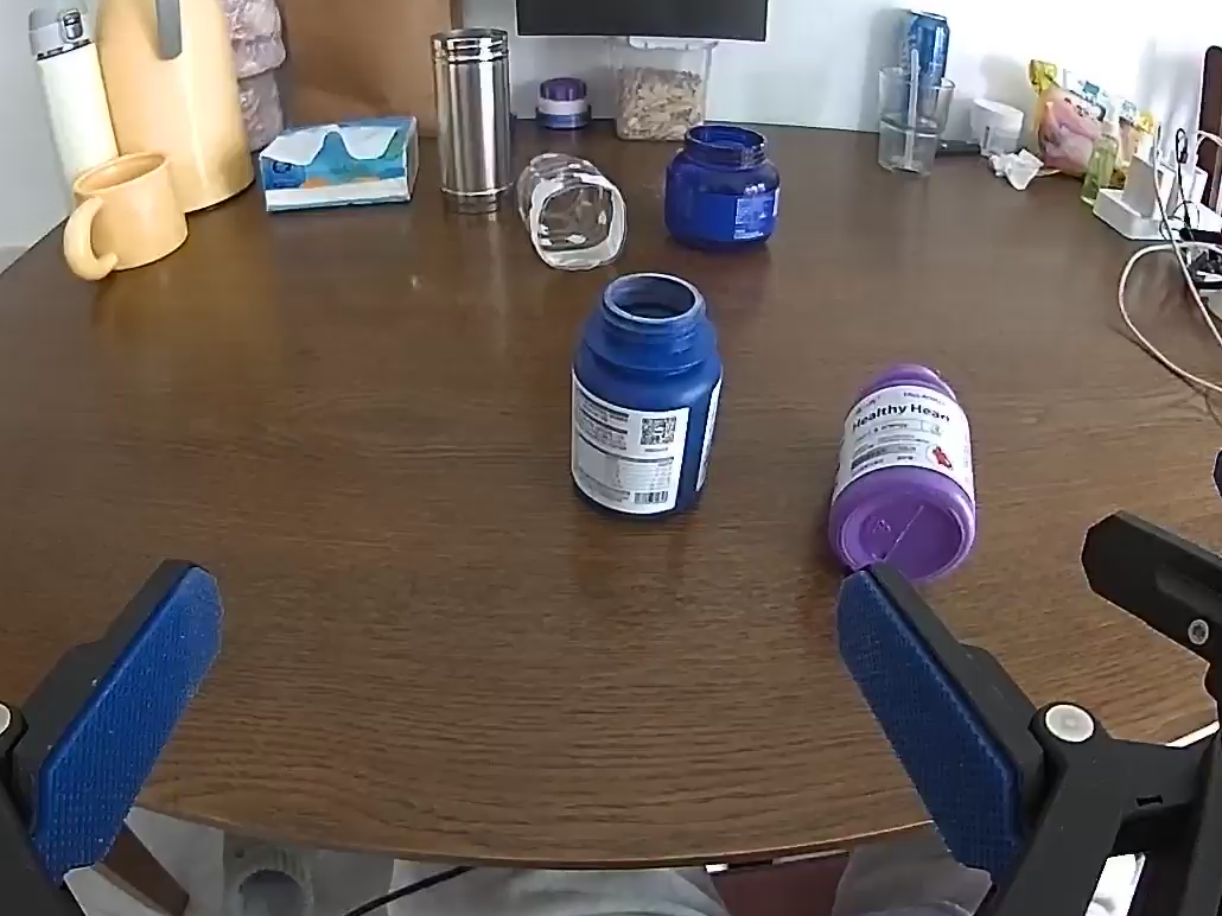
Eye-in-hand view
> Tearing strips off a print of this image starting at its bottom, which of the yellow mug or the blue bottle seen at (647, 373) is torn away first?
the blue bottle
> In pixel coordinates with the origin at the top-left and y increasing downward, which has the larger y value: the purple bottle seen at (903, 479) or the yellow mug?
the purple bottle
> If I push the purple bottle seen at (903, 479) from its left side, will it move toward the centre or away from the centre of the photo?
away from the centre
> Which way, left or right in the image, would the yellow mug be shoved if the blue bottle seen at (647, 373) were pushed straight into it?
left
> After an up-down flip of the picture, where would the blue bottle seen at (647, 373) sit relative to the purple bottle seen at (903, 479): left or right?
left
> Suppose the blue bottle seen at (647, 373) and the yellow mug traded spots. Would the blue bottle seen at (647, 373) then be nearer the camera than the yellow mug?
no
